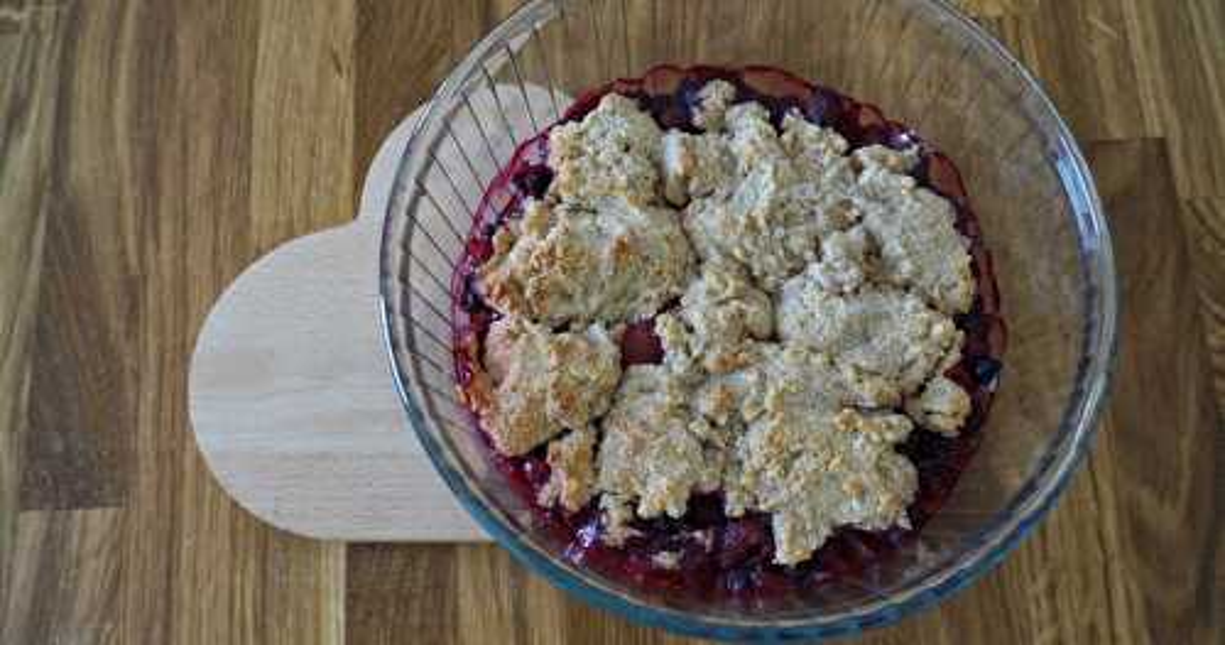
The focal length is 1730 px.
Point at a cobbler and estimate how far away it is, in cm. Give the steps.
Location: (728, 332)
Edge pixels: (469, 244), (983, 415)
Size in the image = √((983 - 469)² + (415 - 244)²) = 542 px
Physical size ≈ 19.4 cm
Depth = focal length · physical size / size in the image = 1730 · 19.4 / 542 = 61.9 cm
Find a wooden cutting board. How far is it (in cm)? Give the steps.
Location: (327, 376)
Edge pixels: (292, 528), (415, 111)
Size in the image = √((415 - 292)² + (528 - 111)²) = 435 px
Physical size ≈ 17.8 cm
Depth = focal length · physical size / size in the image = 1730 · 17.8 / 435 = 70.8 cm
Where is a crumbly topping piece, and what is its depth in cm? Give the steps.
Location: (589, 263)
Edge pixels: (481, 273), (689, 251)
Size in the image = √((689 - 481)² + (273 - 251)²) = 209 px
Physical size ≈ 7.5 cm
Depth = focal length · physical size / size in the image = 1730 · 7.5 / 209 = 62.1 cm
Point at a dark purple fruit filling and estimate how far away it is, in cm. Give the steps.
Location: (704, 523)
Edge pixels: (714, 67), (758, 602)
Size in the image = √((758 - 714)² + (602 - 67)²) = 537 px
Physical size ≈ 19.2 cm
Depth = focal length · physical size / size in the image = 1730 · 19.2 / 537 = 61.9 cm
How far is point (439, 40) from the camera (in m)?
0.784
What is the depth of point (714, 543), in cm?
60.6
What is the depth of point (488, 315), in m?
0.640
